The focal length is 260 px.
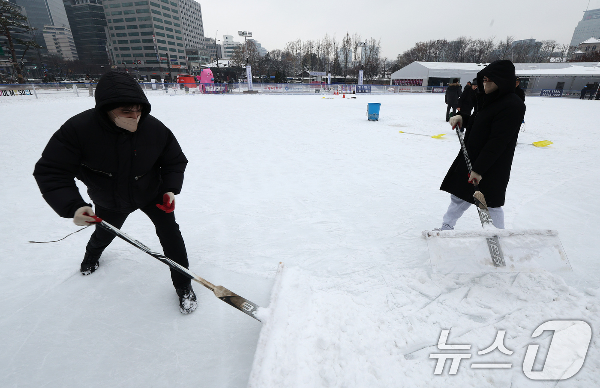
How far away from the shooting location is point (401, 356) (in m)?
1.65

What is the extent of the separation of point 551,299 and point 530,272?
36cm

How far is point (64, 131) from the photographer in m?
1.48

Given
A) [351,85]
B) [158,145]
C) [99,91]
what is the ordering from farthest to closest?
[351,85] → [158,145] → [99,91]

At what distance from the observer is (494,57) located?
58719 millimetres

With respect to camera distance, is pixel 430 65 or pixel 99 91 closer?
pixel 99 91

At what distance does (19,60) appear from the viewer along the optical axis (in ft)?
224

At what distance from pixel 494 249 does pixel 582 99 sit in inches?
1261

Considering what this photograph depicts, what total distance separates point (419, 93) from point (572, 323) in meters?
35.1

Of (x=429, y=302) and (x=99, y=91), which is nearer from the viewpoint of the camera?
(x=99, y=91)

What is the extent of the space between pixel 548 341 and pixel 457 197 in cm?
126

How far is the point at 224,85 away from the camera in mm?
26797

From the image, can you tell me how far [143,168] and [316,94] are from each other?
28.5 metres

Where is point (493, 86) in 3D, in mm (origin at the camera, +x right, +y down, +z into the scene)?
(1558, -866, 2090)

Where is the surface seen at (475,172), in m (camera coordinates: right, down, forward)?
(1.49, -0.18, 2.22)

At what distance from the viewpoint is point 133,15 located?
78562 mm

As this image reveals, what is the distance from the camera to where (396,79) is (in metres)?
46.9

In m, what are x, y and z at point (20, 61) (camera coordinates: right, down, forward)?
(-71.08, -33.72, 66.12)

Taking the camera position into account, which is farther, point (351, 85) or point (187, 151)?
point (351, 85)

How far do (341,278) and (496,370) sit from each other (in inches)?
45.4

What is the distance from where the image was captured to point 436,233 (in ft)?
6.84

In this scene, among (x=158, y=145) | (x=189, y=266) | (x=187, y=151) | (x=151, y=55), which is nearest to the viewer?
(x=158, y=145)

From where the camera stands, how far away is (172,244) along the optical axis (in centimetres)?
196
